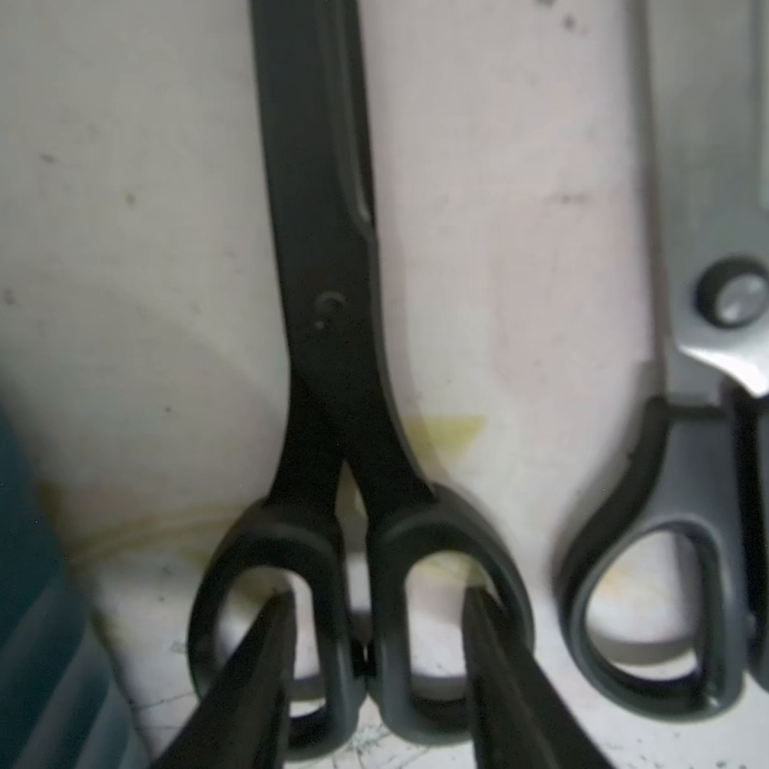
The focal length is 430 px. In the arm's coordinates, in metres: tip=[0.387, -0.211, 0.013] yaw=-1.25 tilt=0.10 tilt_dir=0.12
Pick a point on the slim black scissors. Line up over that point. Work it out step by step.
Slim black scissors: at (307, 41)
Going straight down, the gripper lands at: (381, 619)
Offset right in the image ≈ -0.009 m
Offset up in the image ≈ 0.098 m
Image right, in the arm's axes = (cos(yaw), sin(yaw)) = (cos(-1.25), sin(-1.25)) = (0.315, -0.949)
Image up, in the arm's axes = (-sin(yaw), cos(yaw)) = (0.949, 0.315)
Move = offset right · image right + offset up · image up = -0.009 · (0.315, -0.949) + 0.098 · (0.949, 0.315) = (0.090, 0.039) m
Goal = tip + move = (0.387, -0.211) + (0.090, 0.039) = (0.477, -0.172) m
Distance to move = √(0.090² + 0.039²) = 0.098 m
Already lined up (within 0.02 m)? 0.098 ≥ 0.02, so no
